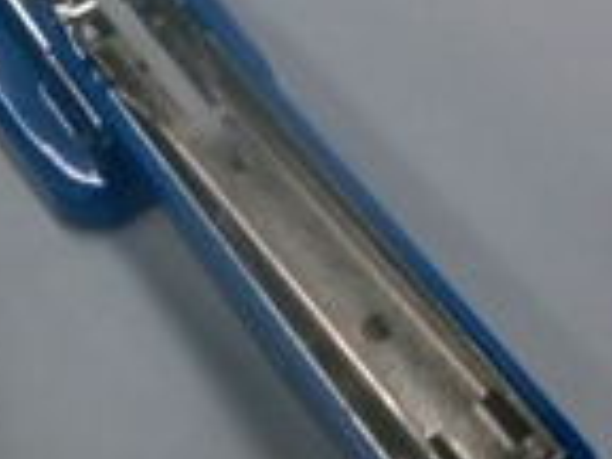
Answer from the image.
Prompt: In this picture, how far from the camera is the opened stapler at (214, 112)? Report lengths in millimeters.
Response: 141 mm

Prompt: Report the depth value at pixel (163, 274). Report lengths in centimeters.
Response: 16.4 cm

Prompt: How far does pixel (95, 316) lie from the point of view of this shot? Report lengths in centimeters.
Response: 16.0 cm

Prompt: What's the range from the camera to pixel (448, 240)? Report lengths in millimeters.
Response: 169 mm

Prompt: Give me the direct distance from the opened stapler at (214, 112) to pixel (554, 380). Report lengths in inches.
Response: 2.8 in

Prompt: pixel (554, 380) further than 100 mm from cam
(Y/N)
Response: Y

